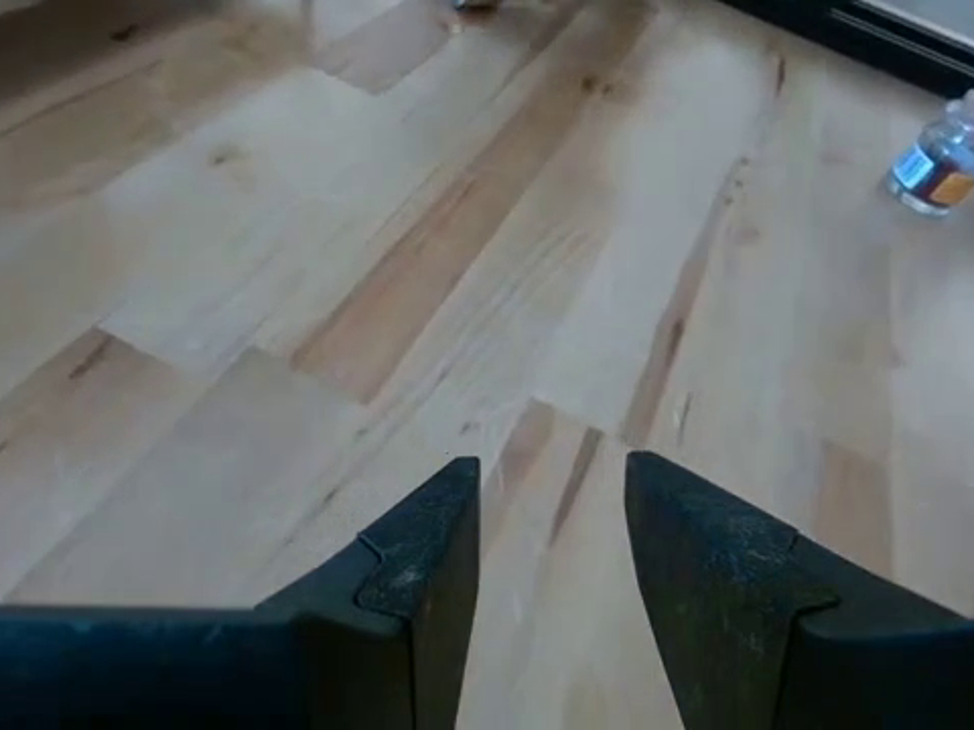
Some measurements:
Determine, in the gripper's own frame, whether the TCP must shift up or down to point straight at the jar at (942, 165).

The gripper should go up.

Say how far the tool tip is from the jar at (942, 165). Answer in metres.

Distance is 0.37 m.

